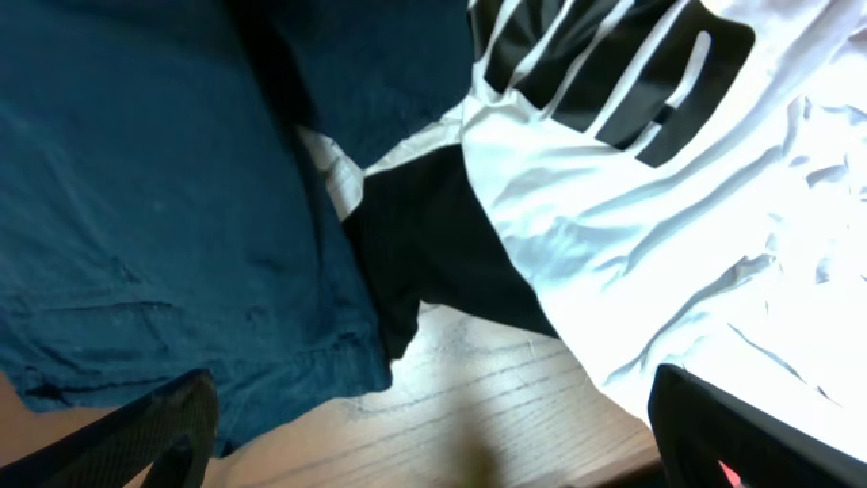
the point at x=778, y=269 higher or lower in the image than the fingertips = higher
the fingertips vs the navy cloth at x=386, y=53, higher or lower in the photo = lower
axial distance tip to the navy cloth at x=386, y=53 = 14.9 centimetres
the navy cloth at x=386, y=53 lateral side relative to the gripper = left
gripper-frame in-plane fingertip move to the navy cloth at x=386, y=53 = 2.1 centimetres left and 6.6 centimetres up
